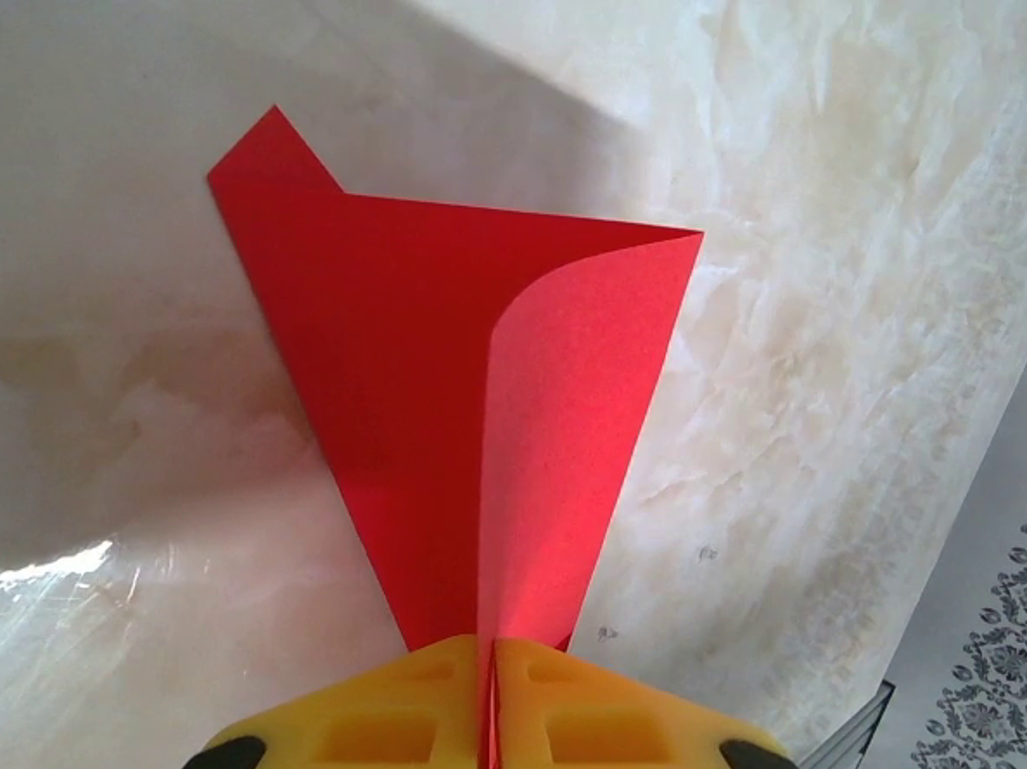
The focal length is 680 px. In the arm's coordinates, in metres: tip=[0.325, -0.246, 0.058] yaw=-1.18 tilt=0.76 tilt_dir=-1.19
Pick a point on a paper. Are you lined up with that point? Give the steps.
Paper: at (436, 353)
Where the gripper would land if lowered vertically: (328, 532)
Offset right in the picture ≈ 0.003 m
Offset up in the picture ≈ 0.041 m
Picture right, in the arm's axes = (cos(yaw), sin(yaw)) = (cos(-1.18), sin(-1.18)) = (0.381, -0.925)
Picture up, in the arm's axes = (-sin(yaw), cos(yaw)) = (0.925, 0.381)
Move = offset right × picture right + offset up × picture up = 0.003 × (0.381, -0.925) + 0.041 × (0.925, 0.381) = (0.039, 0.013) m
New position = tip + move = (0.325, -0.246) + (0.039, 0.013) = (0.364, -0.233) m
Length of the move = √(0.039² + 0.013²) = 0.041 m
Lined up (within 0.02 m)? 0.041 ≥ 0.02, so no
